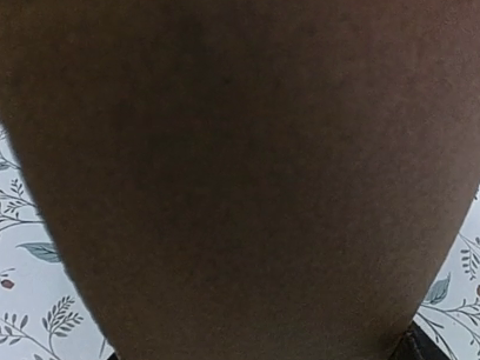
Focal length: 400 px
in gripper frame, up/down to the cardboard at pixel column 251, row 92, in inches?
2.9 in up
